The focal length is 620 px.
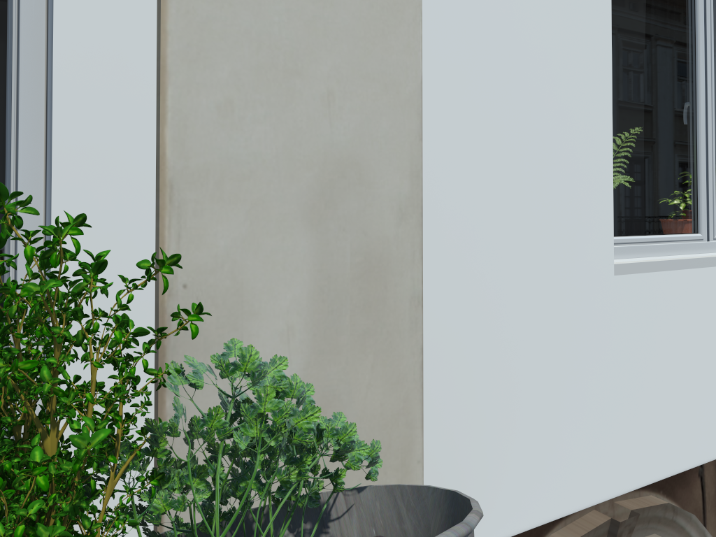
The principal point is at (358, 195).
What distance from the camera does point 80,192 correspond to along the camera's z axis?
1216 mm

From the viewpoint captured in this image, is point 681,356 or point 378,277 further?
point 681,356

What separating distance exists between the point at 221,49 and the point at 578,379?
149 centimetres

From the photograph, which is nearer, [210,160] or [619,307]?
[210,160]

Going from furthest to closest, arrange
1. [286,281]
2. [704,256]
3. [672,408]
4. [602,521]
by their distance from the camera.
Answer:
[704,256] > [672,408] > [602,521] > [286,281]

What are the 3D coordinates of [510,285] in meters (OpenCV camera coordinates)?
(0.45, 0.27, 1.81)

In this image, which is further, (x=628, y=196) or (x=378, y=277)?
(x=628, y=196)

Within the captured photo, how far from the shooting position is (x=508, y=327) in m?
1.80

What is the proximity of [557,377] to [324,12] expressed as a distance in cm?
130

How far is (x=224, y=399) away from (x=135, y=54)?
103 centimetres

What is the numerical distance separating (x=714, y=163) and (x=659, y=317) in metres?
0.83

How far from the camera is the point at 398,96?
1504 millimetres

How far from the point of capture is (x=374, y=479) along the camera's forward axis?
18.2 inches

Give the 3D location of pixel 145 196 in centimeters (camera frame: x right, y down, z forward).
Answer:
(-44, 0, 128)

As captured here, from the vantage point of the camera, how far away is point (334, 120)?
1.41 m

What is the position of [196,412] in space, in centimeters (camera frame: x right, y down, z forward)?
(-32, 44, 123)

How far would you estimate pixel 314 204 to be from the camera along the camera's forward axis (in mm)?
1380

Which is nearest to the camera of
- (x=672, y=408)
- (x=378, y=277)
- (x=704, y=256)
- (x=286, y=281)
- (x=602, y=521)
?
(x=286, y=281)

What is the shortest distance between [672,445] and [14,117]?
7.61ft

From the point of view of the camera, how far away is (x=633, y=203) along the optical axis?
233cm

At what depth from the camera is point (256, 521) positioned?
0.36 m

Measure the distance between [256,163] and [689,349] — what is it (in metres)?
1.84

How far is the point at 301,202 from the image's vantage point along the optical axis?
1.36 metres
